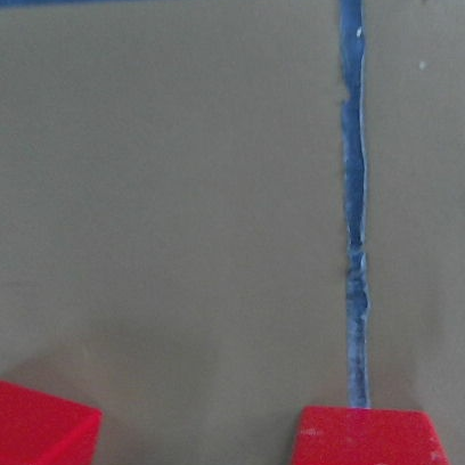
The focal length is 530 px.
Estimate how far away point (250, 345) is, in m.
0.208
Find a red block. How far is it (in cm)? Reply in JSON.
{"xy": [353, 453], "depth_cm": 17.1}
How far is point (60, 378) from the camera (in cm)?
21.3
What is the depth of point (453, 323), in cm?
20.3
